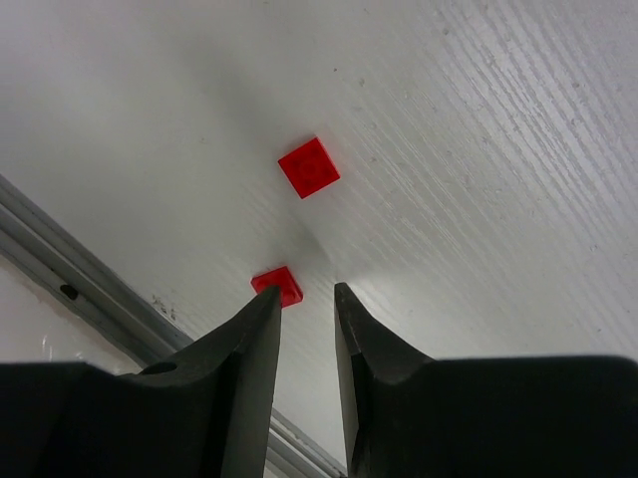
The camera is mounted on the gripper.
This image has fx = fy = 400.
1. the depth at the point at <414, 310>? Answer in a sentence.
The point at <414, 310> is at a depth of 159 mm.
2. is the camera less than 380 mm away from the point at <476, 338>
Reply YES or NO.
YES.
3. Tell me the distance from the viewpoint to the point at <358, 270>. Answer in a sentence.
The point at <358, 270> sits 153 mm from the camera.
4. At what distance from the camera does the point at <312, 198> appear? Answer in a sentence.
Along the camera's viewing axis, the point at <312, 198> is 143 mm out.
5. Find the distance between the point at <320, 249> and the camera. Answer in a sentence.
The camera is separated from the point at <320, 249> by 151 mm.
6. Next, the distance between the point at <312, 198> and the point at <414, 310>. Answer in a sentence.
The Euclidean distance from the point at <312, 198> to the point at <414, 310> measures 61 mm.
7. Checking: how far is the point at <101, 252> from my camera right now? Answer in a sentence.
The estimated depth of the point at <101, 252> from the camera is 161 mm.
